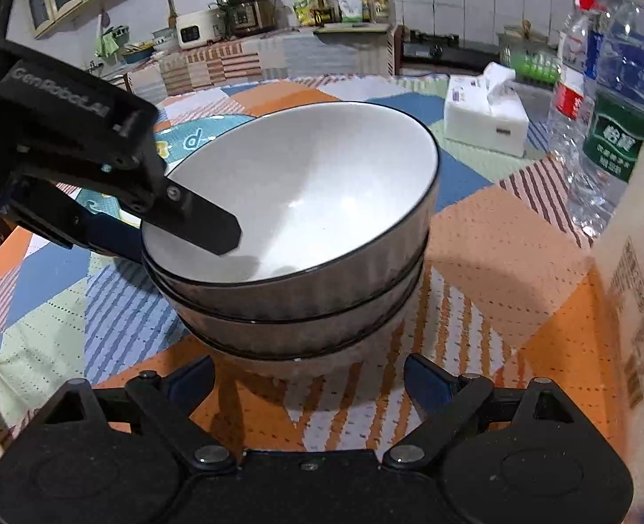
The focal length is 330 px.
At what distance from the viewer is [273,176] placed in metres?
0.16

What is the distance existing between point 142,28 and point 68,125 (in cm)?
227.5

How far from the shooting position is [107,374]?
174 mm

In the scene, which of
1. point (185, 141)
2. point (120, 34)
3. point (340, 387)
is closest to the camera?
point (340, 387)

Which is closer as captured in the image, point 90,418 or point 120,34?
point 90,418

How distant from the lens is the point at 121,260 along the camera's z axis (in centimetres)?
25.3

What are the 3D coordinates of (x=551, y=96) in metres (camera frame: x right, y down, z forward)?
(0.316, -0.232, 0.328)

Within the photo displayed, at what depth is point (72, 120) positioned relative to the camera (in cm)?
6.2

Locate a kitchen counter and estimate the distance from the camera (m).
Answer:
(268, 44), 1.130 m

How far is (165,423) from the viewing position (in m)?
0.06

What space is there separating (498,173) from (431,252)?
0.466 feet

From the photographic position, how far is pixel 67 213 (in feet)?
0.43

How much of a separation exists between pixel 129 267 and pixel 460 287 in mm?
255

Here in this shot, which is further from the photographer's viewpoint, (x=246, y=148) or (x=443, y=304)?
(x=443, y=304)

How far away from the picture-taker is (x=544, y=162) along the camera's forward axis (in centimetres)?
29.6

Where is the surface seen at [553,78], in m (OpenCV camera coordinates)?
(0.319, -0.258, 0.316)

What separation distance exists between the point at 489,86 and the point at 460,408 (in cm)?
35.4

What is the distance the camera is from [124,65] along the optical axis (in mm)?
1620
